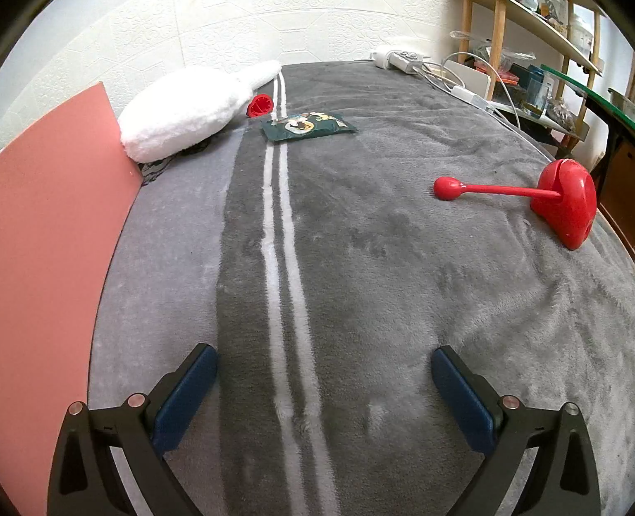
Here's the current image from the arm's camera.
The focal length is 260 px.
### camera to the surface at (x=273, y=183) distance pls
1: 15.2 cm
2: 7.6 cm
3: 3.8 cm
4: 30.2 cm
1

### I'd like to know which is nearer the camera: the surface at (x=190, y=182) or the grey blanket at (x=404, y=282).
1: the surface at (x=190, y=182)
2: the grey blanket at (x=404, y=282)
2

### For this image, determine the depth of the surface at (x=304, y=297).
1: 5.9 cm
2: 2.0 cm
3: 10.2 cm
4: 3.4 cm
3

### The surface at (x=227, y=259) nearer to the lens than the surface at (x=407, y=363)?
1: No
2: Yes
1

